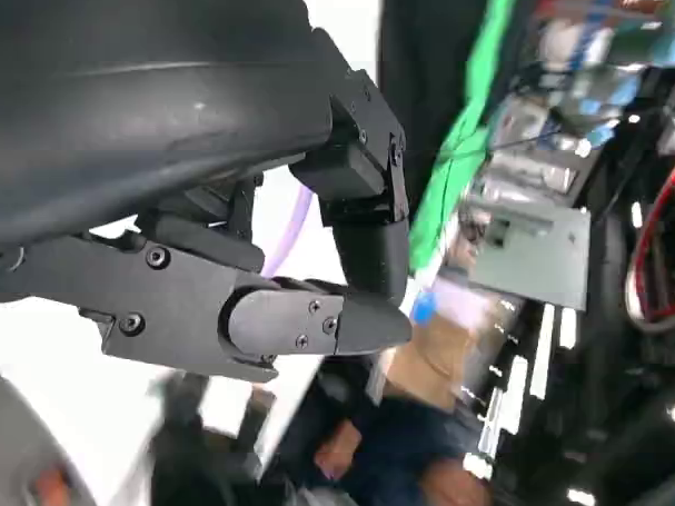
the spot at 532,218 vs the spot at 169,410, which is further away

the spot at 532,218

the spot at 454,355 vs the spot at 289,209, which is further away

the spot at 454,355

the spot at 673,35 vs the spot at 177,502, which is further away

the spot at 673,35

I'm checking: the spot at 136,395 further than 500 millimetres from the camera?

no

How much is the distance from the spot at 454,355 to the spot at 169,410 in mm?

~1243 millimetres

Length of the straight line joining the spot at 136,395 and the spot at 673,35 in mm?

~1196 millimetres

